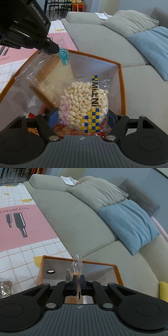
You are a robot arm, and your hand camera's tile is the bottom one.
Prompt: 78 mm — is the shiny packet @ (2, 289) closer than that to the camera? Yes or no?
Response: No

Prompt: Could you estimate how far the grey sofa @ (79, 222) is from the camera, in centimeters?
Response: ~53.2 cm

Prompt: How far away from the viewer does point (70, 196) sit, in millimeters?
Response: ~742 mm

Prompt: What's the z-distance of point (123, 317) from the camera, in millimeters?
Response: ~46 mm

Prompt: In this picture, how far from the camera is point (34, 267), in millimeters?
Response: ~262 mm

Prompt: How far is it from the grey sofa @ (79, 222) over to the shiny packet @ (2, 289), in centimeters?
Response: ~48.6 cm

